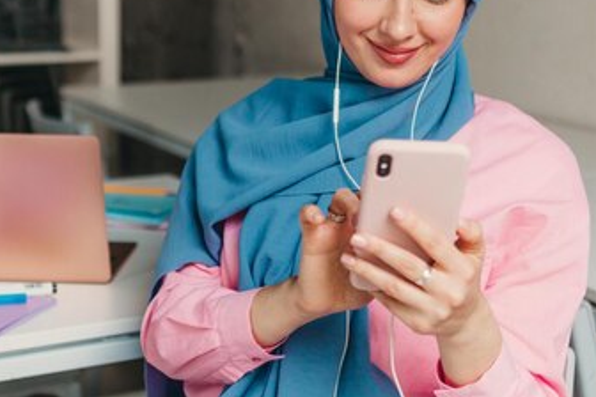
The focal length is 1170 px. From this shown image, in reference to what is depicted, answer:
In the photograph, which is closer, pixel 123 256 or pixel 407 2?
pixel 407 2

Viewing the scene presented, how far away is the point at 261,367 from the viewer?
1395 mm

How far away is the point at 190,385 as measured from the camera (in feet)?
4.82

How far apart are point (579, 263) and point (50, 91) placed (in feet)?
10.3

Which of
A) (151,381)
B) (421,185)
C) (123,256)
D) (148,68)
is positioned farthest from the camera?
(148,68)

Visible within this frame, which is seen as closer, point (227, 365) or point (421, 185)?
point (421, 185)

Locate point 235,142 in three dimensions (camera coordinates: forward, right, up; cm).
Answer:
(153, -8, 7)

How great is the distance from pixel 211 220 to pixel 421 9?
37 cm

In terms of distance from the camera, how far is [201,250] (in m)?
1.49

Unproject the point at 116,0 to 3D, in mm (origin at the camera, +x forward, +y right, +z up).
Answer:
(3974, -622, 677)

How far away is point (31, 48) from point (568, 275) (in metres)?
2.95

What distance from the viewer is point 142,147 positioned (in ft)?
17.1

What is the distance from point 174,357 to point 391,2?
487 millimetres

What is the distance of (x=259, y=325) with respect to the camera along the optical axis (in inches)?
51.3

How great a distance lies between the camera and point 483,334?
1.15 m

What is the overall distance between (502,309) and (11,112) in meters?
3.15

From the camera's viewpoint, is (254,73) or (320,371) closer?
(320,371)

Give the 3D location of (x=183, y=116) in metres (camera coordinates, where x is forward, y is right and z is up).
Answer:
(3.14, -0.31, 0.22)

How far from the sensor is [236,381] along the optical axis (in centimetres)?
139

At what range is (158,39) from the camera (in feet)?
17.2

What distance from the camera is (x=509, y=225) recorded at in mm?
1327

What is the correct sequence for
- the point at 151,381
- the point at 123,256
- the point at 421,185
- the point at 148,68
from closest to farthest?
1. the point at 421,185
2. the point at 151,381
3. the point at 123,256
4. the point at 148,68

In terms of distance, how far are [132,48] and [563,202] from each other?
14.3ft
